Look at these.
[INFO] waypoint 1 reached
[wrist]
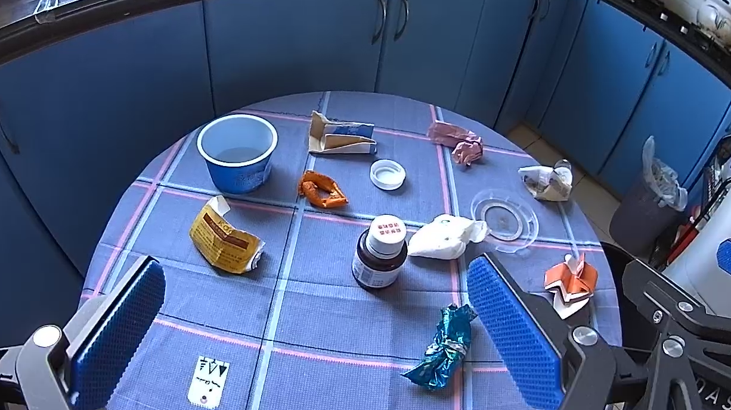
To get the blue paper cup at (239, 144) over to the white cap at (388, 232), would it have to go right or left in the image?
right

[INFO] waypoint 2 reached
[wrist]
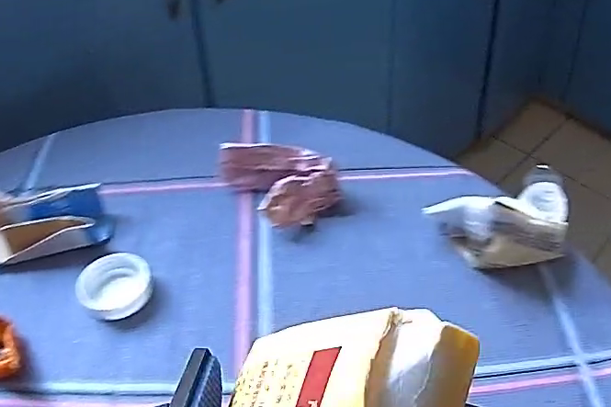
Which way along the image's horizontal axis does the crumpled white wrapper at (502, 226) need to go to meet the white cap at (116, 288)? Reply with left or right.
left

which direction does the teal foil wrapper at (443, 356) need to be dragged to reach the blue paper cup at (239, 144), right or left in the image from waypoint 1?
left

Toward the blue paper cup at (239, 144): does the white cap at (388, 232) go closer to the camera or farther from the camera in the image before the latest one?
farther

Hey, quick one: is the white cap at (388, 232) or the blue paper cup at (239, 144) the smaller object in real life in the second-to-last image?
white cap

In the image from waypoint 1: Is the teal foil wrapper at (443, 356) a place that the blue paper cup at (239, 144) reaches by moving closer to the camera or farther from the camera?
closer

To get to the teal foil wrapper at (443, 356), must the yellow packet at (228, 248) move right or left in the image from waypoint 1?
right

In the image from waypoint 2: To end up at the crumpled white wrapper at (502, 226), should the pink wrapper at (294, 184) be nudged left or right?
right

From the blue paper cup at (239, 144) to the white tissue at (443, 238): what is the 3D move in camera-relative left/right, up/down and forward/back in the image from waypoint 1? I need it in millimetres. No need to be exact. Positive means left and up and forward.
-214, -95, -83

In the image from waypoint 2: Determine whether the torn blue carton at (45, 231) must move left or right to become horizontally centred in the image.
right

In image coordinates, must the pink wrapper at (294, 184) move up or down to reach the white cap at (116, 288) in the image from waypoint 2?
down

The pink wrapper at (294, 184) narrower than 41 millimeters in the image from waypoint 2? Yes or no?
No

